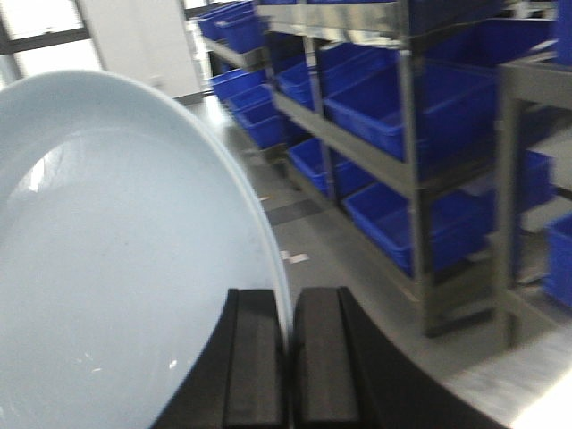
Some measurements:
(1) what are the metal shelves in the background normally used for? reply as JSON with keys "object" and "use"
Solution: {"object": "metal shelves", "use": "storing and organizing items"}
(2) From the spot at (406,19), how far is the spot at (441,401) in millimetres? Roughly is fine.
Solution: 1126 millimetres
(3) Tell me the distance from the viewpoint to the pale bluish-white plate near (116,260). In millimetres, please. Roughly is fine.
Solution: 166 millimetres
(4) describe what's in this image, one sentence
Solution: A dark gripper at the bottom of the frame is up against a smooth, round, pale bluish-white object, with blurry metal shelving full of blue bins behind it.
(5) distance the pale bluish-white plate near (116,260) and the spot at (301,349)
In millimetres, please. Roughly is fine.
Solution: 100 millimetres
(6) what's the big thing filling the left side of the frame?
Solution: a smooth, pale, plate-like disc
